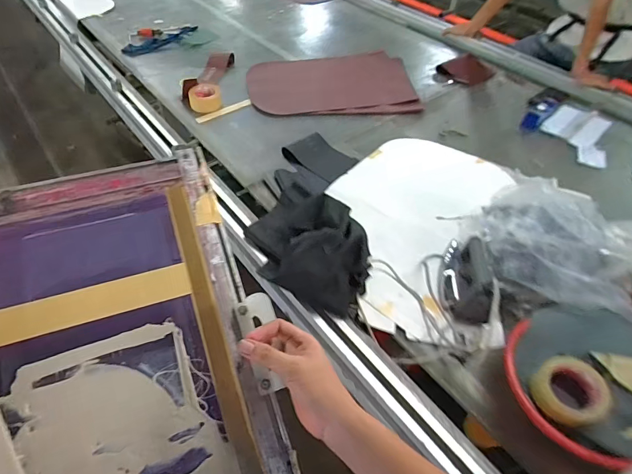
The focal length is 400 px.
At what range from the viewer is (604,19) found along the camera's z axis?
132.0 cm

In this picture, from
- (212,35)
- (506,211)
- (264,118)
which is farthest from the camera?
(212,35)

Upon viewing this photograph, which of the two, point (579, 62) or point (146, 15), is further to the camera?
point (146, 15)

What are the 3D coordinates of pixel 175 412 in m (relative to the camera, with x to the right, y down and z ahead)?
(-0.174, 0.217, 0.473)

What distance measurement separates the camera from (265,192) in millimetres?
1097

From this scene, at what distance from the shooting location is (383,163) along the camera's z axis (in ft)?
3.97

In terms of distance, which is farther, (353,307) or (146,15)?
(146,15)

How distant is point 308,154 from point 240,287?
0.75m

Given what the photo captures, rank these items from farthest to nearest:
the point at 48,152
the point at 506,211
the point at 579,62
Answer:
1. the point at 48,152
2. the point at 579,62
3. the point at 506,211

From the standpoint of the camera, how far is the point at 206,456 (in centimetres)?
46.4

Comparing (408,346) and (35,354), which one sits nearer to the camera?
(35,354)

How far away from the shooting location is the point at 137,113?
4.110ft

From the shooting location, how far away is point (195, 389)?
49.0 centimetres

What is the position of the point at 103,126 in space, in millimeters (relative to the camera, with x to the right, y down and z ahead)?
(-1233, -639, 2183)

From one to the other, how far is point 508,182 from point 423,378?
22.86 inches

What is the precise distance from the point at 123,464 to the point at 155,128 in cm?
102.8

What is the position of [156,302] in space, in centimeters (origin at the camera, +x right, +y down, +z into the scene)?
(-22.2, 9.1, 52.9)

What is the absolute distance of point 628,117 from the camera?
1.29 metres

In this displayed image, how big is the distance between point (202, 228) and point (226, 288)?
0.10 meters

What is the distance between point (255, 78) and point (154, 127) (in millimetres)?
440

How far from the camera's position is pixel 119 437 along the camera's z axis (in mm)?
450

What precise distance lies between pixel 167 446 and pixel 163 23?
1816 mm

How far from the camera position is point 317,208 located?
36.60 inches
